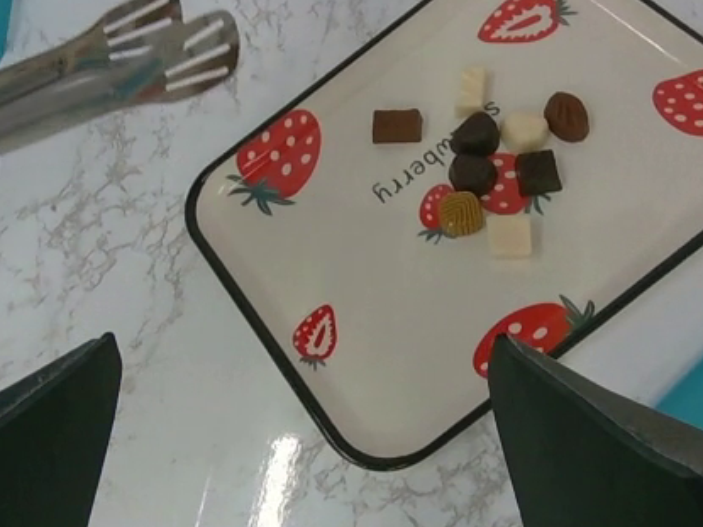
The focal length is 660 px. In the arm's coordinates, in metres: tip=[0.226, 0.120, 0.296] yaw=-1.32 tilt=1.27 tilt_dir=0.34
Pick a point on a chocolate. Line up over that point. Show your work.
Chocolate: at (471, 175)
Where the gripper would land: (438, 465)
Gap right in the picture ≈ 0.039 m
Gap up in the picture ≈ 0.185 m
Picture right, in the arm's axes = (cos(yaw), sin(yaw)) = (cos(-1.32), sin(-1.32)) = (0.248, -0.969)
Picture up, in the arm's axes = (-sin(yaw), cos(yaw)) = (0.969, 0.248)
Move = gap right × picture right + gap up × picture up = 0.039 × (0.248, -0.969) + 0.185 × (0.969, 0.248) = (0.189, 0.008) m
New position = tip + move = (0.226, 0.120) + (0.189, 0.008) = (0.415, 0.128) m
Distance to move = √(0.189² + 0.008²) = 0.189 m
Lined up before the move (within 0.02 m)? 0.189 ≥ 0.02, so no
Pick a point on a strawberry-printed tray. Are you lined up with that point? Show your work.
Strawberry-printed tray: at (376, 310)
Where the gripper would land: (438, 465)
Gap right in the picture ≈ -0.033 m
Gap up in the picture ≈ 0.101 m
Picture right, in the arm's axes = (cos(yaw), sin(yaw)) = (cos(-1.32), sin(-1.32)) = (0.248, -0.969)
Picture up, in the arm's axes = (-sin(yaw), cos(yaw)) = (0.969, 0.248)
Move = gap right × picture right + gap up × picture up = -0.033 × (0.248, -0.969) + 0.101 × (0.969, 0.248) = (0.090, 0.057) m
New position = tip + move = (0.226, 0.120) + (0.090, 0.057) = (0.316, 0.177) m
Distance to move = √(0.090² + 0.057²) = 0.107 m
Lined up (within 0.02 m)? 0.107 ≥ 0.02, so no
